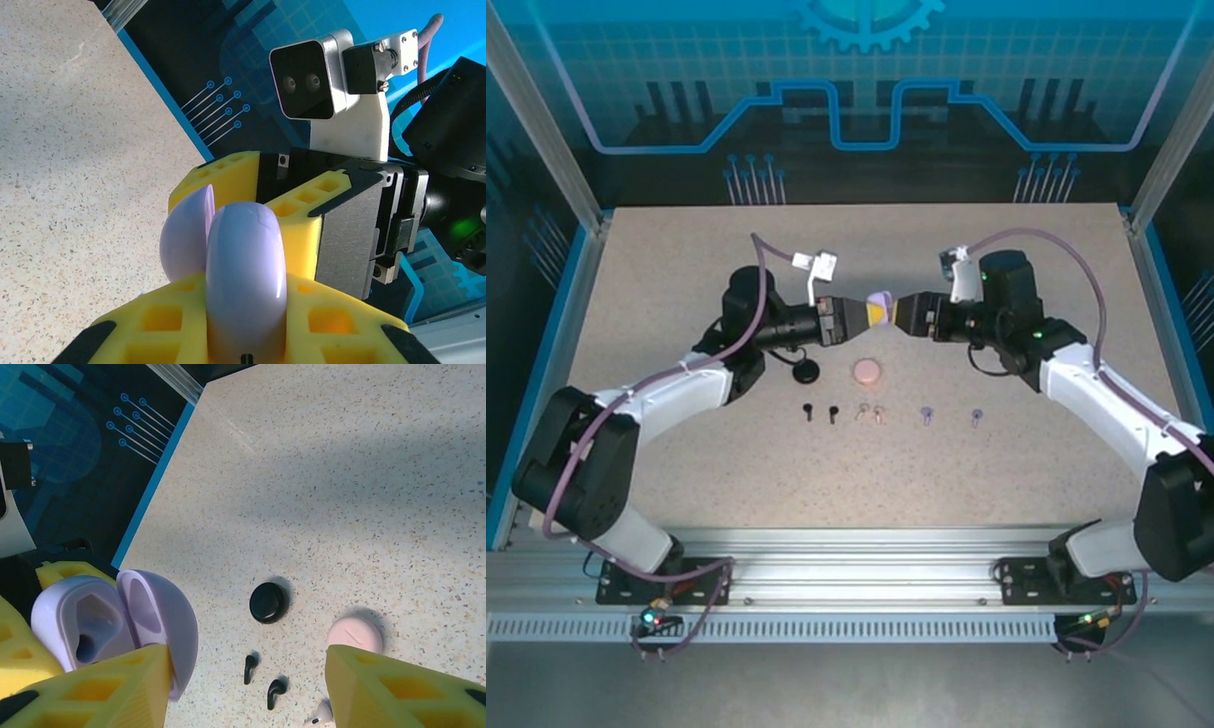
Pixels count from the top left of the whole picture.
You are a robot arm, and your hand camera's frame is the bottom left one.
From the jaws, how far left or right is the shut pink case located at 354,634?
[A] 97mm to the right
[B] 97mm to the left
A
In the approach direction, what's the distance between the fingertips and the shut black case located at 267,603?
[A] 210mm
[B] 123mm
A
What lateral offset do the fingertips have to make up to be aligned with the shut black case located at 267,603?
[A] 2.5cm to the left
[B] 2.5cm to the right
B
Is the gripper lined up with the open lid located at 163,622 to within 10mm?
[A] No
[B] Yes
A
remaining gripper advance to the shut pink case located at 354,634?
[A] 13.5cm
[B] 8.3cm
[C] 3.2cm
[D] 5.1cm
A
